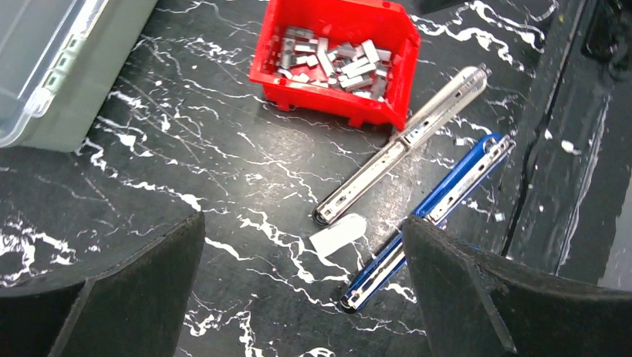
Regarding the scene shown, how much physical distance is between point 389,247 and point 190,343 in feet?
0.83

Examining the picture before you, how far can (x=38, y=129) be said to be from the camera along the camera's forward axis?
0.31m

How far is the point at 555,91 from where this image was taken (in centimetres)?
44.9

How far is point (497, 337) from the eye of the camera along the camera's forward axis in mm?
77

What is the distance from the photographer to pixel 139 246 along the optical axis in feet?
0.33

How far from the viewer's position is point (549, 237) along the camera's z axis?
0.42m

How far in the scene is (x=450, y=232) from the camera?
16.19 inches

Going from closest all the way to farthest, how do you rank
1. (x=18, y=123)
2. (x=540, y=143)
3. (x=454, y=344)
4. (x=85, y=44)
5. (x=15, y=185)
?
(x=454, y=344) → (x=18, y=123) → (x=85, y=44) → (x=15, y=185) → (x=540, y=143)

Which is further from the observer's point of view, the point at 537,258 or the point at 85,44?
the point at 537,258

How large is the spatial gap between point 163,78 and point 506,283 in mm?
438

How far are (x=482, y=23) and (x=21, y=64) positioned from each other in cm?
51.7

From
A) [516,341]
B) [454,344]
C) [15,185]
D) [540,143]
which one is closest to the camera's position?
[516,341]

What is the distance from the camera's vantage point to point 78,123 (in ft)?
1.20

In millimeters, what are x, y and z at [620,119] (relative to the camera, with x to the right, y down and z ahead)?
(399, -78, 443)

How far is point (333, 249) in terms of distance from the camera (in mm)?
365

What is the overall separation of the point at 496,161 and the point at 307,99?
25.1 cm

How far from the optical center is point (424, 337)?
15.46 inches

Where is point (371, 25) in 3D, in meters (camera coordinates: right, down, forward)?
(0.064, -0.178, 0.389)

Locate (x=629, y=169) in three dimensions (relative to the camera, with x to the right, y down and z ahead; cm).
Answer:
(40.2, -1.2, 43.5)

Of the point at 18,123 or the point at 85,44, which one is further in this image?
the point at 85,44

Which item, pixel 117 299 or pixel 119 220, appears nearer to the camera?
pixel 117 299

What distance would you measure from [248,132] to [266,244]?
0.454 ft

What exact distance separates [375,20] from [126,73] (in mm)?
310
